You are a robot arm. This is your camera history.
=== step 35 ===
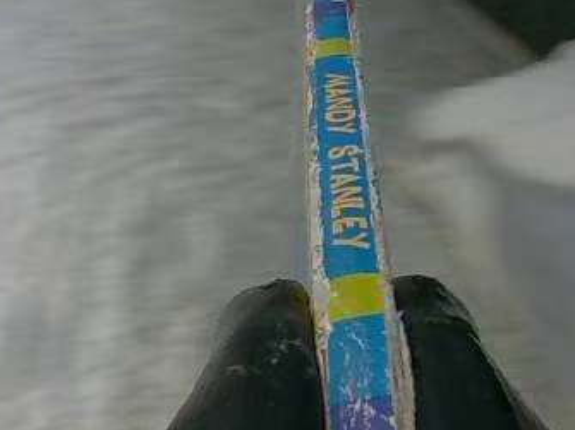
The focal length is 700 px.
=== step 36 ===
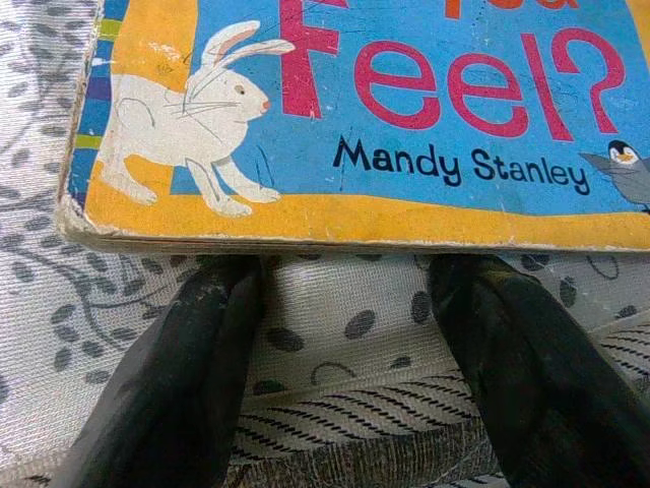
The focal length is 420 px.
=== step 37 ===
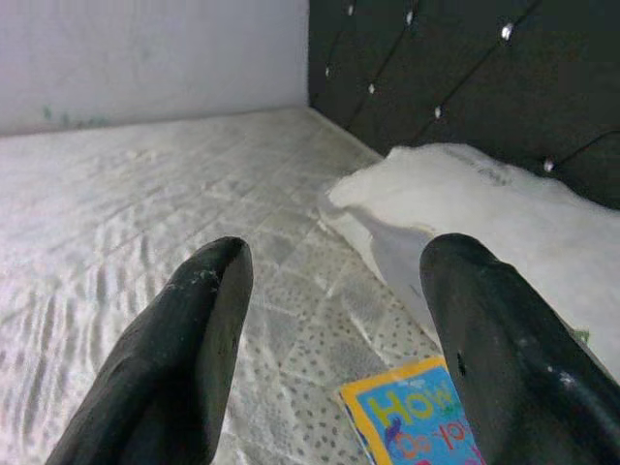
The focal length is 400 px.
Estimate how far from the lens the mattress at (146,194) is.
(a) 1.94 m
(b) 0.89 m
(b)
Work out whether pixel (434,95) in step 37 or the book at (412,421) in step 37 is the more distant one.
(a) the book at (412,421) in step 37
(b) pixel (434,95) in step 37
(b)
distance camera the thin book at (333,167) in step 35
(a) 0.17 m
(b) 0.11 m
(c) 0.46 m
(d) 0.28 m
(b)
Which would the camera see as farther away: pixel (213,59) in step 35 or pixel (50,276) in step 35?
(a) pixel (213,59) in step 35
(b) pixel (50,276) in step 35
(a)
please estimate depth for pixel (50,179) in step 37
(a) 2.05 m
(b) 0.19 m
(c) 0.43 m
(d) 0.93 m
(d)
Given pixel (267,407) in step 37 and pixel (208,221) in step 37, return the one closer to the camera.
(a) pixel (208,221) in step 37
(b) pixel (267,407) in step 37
(b)
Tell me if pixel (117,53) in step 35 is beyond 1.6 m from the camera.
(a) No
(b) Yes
(a)
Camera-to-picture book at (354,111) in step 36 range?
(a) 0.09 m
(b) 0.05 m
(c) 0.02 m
(a)
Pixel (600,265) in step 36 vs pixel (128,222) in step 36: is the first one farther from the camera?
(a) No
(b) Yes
(b)
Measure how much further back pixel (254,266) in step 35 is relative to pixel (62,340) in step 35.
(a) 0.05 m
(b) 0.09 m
(b)
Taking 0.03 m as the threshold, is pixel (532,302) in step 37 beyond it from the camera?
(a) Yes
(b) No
(a)
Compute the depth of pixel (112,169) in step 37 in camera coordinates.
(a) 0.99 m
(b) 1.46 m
(a)
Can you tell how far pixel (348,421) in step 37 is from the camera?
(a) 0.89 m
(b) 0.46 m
(b)
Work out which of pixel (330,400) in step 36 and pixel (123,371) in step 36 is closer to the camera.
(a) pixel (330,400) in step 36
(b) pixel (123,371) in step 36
(b)
